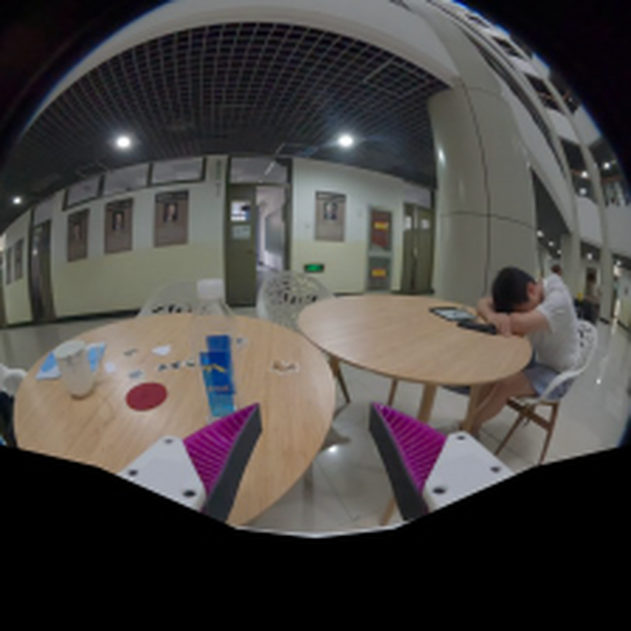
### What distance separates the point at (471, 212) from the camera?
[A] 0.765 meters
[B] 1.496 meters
B

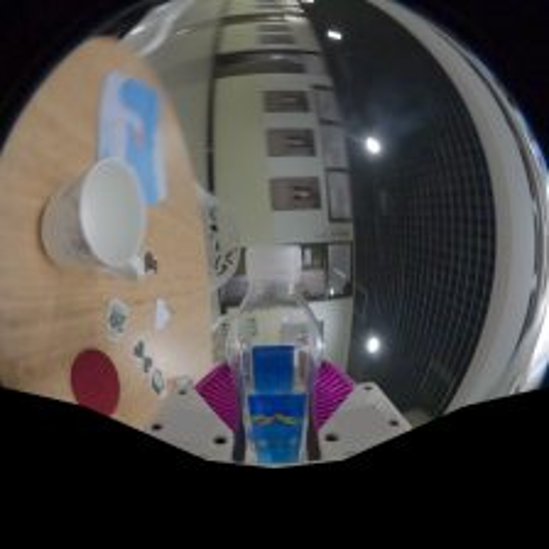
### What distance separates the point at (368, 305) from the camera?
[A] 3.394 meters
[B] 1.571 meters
A

